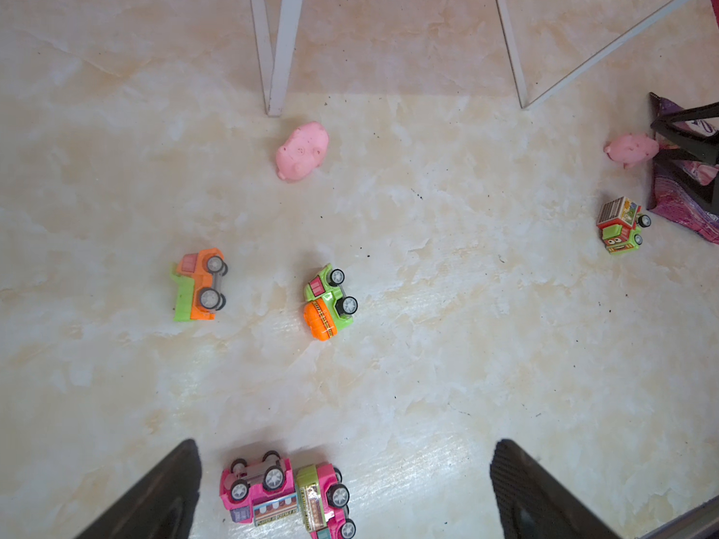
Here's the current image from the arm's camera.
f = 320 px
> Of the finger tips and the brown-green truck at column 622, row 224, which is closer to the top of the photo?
the brown-green truck at column 622, row 224
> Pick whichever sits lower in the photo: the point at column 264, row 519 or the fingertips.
the point at column 264, row 519
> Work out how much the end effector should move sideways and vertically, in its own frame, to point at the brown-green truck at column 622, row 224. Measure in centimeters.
30.2 centimeters right / 3.0 centimeters down
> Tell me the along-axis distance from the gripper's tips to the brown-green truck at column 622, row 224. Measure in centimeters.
27.0 centimeters
